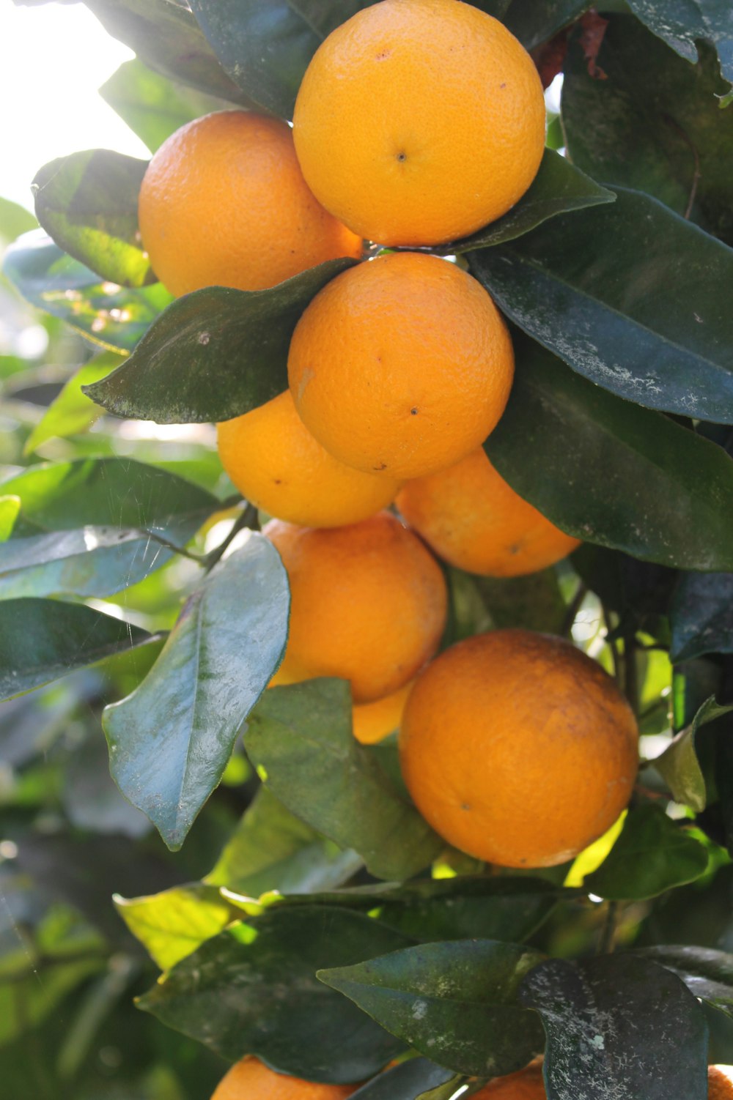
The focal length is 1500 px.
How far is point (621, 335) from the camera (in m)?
0.456
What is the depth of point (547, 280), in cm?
47.0
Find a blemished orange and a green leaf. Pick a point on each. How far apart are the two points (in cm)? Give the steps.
Blemished orange: at (518, 748), depth ~ 49.0 cm
Green leaf: at (201, 690), depth ~ 42.2 cm
Offset in the image plane ~ 10.0 cm
Depth offset = 49.0 - 42.2 = 6.8 cm
Total distance = sqrt(offset in the image plane**2 + depth offset**2) = sqrt(10.0**2 + 6.8**2) = 12.1 cm
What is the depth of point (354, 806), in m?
0.500
